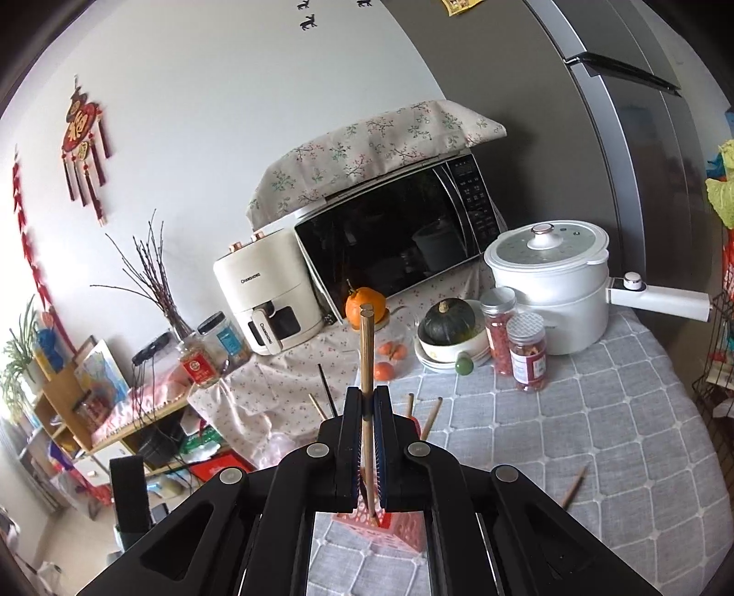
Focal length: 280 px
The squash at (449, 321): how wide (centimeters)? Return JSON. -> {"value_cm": 10.4}
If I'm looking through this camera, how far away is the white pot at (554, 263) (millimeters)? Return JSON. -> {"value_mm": 332}
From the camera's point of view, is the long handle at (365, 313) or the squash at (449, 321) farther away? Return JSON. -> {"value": "squash"}
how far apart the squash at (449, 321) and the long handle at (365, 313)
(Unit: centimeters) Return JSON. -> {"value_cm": 38.8}
